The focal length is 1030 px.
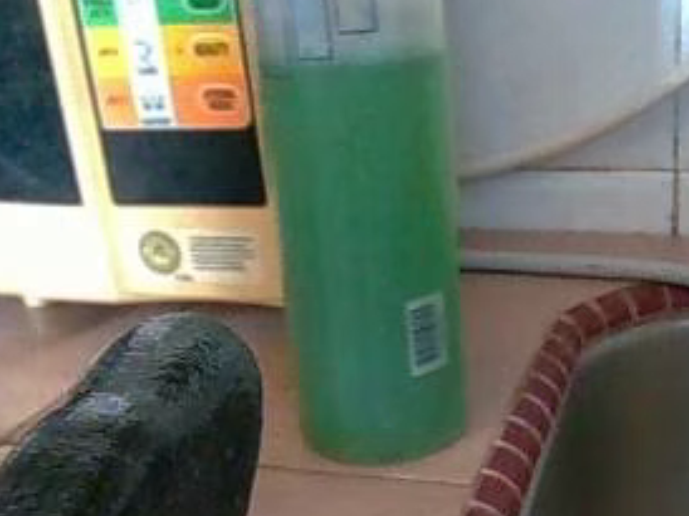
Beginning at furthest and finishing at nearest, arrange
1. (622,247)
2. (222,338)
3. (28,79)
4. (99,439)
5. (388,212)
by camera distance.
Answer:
(622,247)
(28,79)
(388,212)
(222,338)
(99,439)

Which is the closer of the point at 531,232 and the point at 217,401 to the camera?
the point at 217,401

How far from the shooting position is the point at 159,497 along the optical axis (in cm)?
7.8

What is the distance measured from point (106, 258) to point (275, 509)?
0.167m

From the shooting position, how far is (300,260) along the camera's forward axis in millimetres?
325

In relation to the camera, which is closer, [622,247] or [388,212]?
[388,212]

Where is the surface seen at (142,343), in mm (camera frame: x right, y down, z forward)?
(-18, 8, 95)

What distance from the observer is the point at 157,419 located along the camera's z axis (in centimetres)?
8.2

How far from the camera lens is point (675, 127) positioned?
20.28 inches

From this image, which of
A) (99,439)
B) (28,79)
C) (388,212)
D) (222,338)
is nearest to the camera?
(99,439)

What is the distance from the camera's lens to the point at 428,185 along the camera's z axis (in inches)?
12.56

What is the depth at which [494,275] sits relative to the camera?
0.501m

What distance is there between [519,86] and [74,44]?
22.9cm

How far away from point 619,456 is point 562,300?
0.253ft

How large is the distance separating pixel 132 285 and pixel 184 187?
2.12 inches

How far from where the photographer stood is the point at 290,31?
0.990ft

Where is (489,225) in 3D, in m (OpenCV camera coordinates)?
(0.081, -0.018, 0.564)

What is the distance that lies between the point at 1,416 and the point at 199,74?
15.0 cm

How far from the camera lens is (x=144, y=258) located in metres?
0.439

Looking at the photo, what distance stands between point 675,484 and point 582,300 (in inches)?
3.85

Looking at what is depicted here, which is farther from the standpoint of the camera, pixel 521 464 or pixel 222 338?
pixel 521 464

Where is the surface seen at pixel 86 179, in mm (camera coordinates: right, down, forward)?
(-103, -31, 437)

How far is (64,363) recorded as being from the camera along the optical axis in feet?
1.464
